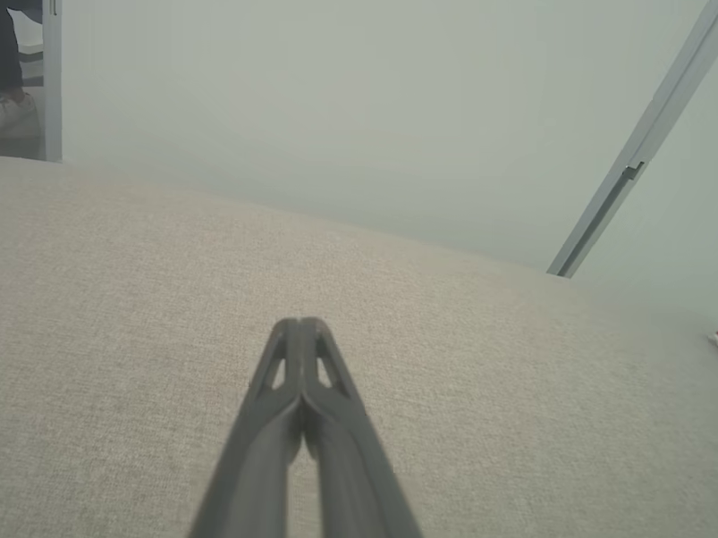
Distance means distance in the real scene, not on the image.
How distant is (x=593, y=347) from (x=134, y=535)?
0.400 metres

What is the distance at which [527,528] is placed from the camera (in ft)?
0.746

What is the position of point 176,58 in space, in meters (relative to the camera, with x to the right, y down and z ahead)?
(-0.288, -0.336, 0.686)

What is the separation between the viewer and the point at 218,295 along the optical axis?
0.987 ft

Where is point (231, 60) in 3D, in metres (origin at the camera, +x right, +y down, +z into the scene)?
(-0.202, -0.333, 0.698)

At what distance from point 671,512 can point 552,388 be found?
0.100 m

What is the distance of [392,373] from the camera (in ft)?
0.950

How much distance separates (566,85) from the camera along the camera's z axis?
0.785m

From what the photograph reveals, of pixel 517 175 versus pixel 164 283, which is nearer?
pixel 164 283

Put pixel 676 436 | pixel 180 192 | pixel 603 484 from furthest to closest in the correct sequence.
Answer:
pixel 180 192, pixel 676 436, pixel 603 484

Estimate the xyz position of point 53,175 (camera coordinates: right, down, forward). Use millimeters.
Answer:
(-298, -93, 401)

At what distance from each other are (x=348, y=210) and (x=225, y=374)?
63.1 centimetres

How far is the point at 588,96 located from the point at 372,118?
370 millimetres

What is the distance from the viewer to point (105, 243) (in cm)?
31.5

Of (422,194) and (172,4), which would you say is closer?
(172,4)

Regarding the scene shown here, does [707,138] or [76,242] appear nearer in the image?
[76,242]

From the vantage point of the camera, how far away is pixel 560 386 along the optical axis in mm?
341

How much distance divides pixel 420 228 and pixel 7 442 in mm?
779

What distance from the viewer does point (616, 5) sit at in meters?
0.735

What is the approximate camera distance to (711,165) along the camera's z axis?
890mm

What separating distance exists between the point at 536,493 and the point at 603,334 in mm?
255

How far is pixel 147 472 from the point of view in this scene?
0.180m

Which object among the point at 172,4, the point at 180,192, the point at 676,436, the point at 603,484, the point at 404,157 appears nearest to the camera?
the point at 603,484
